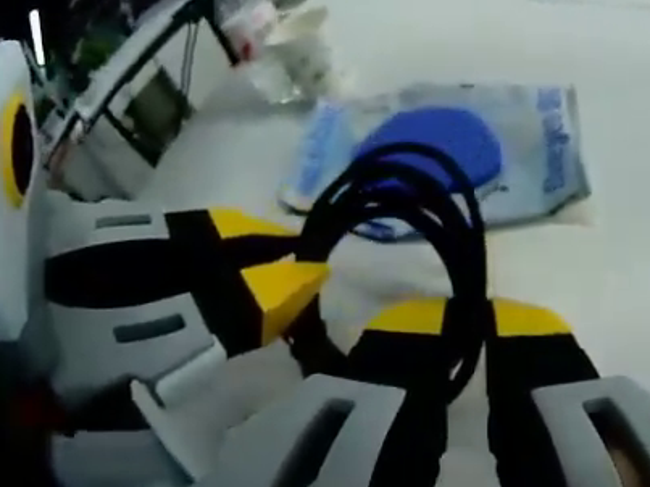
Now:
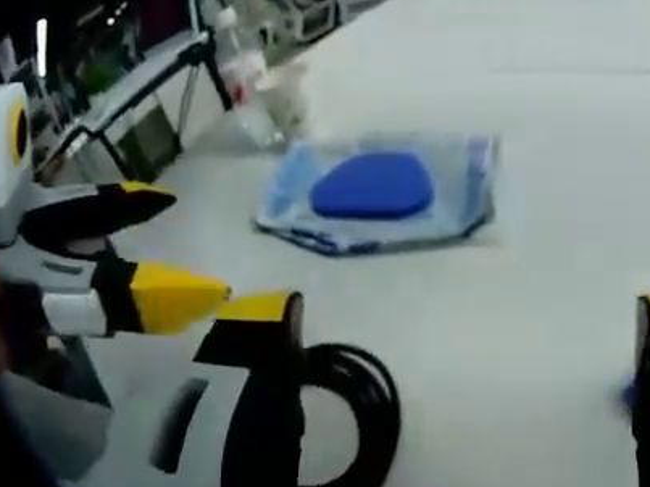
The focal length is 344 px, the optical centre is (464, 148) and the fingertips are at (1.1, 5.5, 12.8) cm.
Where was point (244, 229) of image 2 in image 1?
[274, 212]
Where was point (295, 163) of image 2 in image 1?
[325, 126]
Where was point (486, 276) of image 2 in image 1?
[583, 260]
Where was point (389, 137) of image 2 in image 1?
[436, 91]
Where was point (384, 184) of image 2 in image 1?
[443, 151]
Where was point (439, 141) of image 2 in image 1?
[499, 94]
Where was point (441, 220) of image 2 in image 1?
[519, 194]
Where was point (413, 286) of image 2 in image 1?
[505, 275]
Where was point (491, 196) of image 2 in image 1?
[579, 164]
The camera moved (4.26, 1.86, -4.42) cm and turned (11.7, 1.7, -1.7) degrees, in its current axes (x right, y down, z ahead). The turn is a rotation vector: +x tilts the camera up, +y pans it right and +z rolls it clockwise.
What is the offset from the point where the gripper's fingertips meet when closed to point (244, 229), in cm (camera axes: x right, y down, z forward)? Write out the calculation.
In image 1: (274, 212)
Lens distortion: too large to triangulate
Estimated depth ≈ 26.8 cm
Right of the camera ≈ -20.7 cm
Down from the camera ≈ 7.6 cm
Offset = (right, down, depth) − fingertips = (-20.7, 7.6, 26.8) − (1.1, 5.5, 12.8) = (-21.8, 2.1, 14.0) cm
Between the fingers? no
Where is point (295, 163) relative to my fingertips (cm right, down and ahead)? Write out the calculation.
In image 1: (325, 126)
Lens distortion: too large to triangulate
Estimated depth ≈ 31.2 cm
Right of the camera ≈ -16.7 cm
Down from the camera ≈ 1.5 cm
Offset = (right, down, depth) − fingertips = (-16.7, 1.5, 31.2) − (1.1, 5.5, 12.8) = (-17.8, -4.0, 18.4) cm
Between the fingers? no
